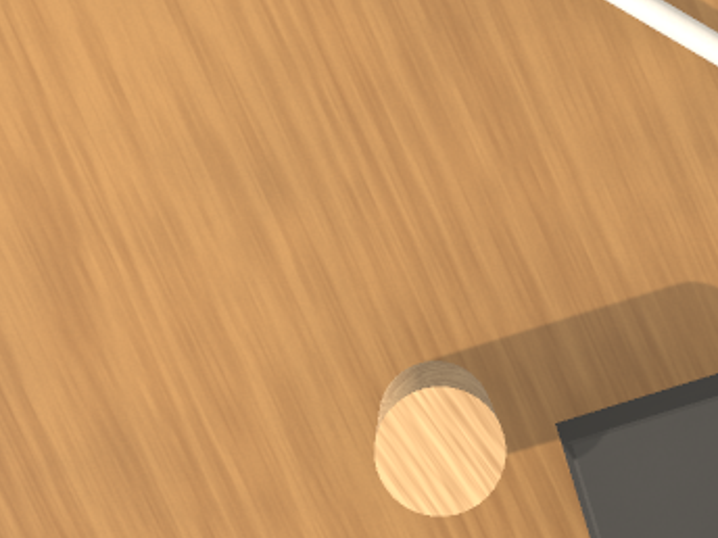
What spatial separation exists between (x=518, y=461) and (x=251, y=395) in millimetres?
69

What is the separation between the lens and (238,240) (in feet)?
1.029

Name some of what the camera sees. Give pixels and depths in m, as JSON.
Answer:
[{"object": "cylinder", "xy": [439, 441], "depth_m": 0.270}]

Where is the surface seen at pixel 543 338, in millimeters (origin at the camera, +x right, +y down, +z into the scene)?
(46, 17, 312)

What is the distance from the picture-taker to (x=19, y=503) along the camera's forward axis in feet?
1.047

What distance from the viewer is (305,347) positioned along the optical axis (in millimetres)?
314

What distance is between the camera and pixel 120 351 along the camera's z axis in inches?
12.45

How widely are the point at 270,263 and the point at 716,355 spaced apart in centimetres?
11.3

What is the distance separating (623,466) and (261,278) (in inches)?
3.88

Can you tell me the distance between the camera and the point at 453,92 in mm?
310

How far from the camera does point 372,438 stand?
1.034 feet

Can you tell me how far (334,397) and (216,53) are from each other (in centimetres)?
8.9

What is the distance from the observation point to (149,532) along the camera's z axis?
12.54 inches

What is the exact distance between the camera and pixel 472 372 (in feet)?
1.028

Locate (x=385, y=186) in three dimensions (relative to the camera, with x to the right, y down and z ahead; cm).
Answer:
(0.6, -2.0, 31.2)
